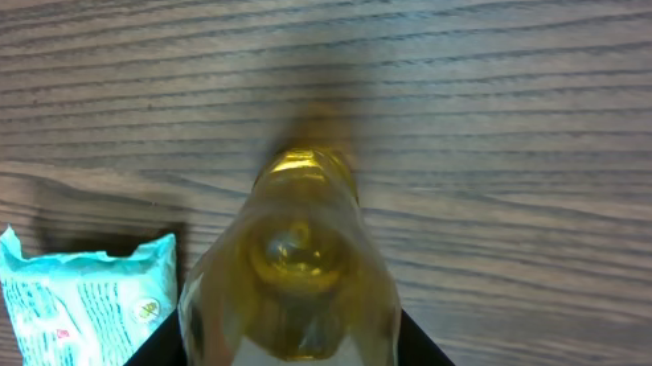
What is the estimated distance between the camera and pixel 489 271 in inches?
7.75

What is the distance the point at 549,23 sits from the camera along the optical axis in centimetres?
17.4

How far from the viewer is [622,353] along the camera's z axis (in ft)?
0.666

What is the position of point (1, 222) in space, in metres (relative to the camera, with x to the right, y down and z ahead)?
(-0.159, 0.020, 0.201)

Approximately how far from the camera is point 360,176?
7.48 inches

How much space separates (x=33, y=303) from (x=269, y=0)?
164 mm

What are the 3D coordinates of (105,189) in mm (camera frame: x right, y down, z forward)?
(-104, 3, 196)

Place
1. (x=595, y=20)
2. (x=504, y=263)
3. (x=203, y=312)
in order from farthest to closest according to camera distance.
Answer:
(x=504, y=263), (x=595, y=20), (x=203, y=312)

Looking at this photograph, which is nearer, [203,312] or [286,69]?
[203,312]

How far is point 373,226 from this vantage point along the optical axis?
0.638ft

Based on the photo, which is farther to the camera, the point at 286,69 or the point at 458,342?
the point at 458,342

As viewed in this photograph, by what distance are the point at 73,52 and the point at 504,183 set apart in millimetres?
198

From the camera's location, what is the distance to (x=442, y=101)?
182 millimetres

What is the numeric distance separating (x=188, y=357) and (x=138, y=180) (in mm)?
137

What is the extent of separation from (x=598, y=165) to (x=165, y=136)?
0.187 m

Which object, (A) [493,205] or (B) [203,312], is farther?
(A) [493,205]

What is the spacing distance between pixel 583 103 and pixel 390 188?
0.086 metres

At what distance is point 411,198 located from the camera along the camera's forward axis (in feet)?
0.627

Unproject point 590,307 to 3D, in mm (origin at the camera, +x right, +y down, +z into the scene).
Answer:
(118, 56, 199)

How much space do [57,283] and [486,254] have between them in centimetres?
18.4

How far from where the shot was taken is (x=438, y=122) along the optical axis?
0.184 meters

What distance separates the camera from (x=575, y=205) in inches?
7.44

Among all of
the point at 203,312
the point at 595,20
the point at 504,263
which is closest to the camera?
the point at 203,312
